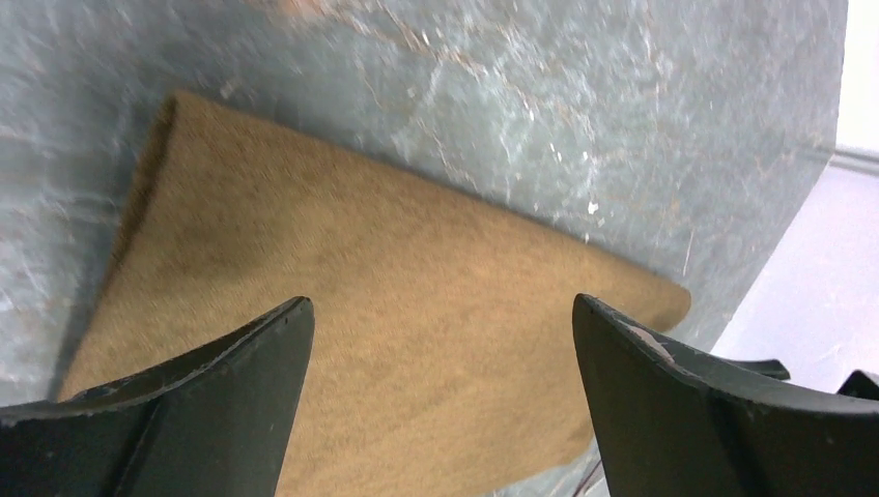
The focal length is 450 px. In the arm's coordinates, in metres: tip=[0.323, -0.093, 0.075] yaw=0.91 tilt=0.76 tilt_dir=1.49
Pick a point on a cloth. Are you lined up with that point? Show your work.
Cloth: at (270, 217)
Where the gripper would land if lowered straight down: (349, 239)
Offset right in the image ≈ -0.031 m
Offset up in the image ≈ 0.019 m
Image right, in the arm's axes = (cos(yaw), sin(yaw)) = (cos(0.91), sin(0.91)) = (0.614, 0.790)
Image up, in the arm's axes = (-sin(yaw), cos(yaw)) = (-0.790, 0.614)
Move = offset right * image right + offset up * image up = -0.031 * (0.614, 0.790) + 0.019 * (-0.790, 0.614) = (-0.034, -0.013) m
Target = tip + move = (0.323, -0.093) + (-0.034, -0.013) = (0.289, -0.106) m
Length of the move = sqrt((-0.034)^2 + (-0.013)^2) = 0.036 m
Lined up (within 0.02 m)? 0.036 >= 0.02, so no
